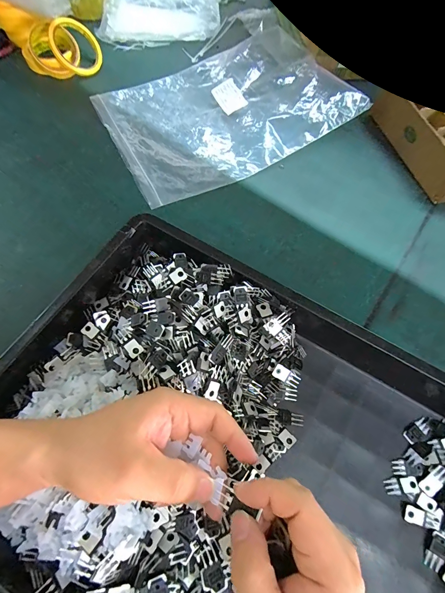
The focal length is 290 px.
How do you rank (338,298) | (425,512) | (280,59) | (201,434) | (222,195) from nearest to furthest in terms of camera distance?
(201,434) → (425,512) → (338,298) → (222,195) → (280,59)

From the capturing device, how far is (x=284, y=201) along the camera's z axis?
0.495m

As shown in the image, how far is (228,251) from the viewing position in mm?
447

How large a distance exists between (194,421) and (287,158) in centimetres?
47.9

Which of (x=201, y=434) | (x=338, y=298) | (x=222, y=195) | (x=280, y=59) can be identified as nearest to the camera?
(x=201, y=434)

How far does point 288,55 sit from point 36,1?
500 millimetres

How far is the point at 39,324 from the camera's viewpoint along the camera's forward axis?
1.037 ft

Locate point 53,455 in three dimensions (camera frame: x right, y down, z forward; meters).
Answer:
(-0.108, 0.102, 0.187)

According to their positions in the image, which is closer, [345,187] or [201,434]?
[201,434]

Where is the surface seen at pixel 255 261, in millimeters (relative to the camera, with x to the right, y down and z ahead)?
(50, -53, 446)

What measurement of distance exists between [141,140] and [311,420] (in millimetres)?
524

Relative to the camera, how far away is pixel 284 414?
1.137 ft

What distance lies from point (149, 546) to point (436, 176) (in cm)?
63.5

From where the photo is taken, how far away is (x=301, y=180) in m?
0.513

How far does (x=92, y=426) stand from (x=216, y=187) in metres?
0.411

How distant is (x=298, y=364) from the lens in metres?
0.366

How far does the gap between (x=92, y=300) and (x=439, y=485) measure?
0.450 m

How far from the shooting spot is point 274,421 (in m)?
0.343

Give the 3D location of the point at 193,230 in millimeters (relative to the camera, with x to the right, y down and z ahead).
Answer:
(-44, -103, 453)

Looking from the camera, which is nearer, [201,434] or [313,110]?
[201,434]

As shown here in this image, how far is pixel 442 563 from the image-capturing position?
299mm

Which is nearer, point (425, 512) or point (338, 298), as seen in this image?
point (425, 512)

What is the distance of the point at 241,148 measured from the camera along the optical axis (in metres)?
0.531
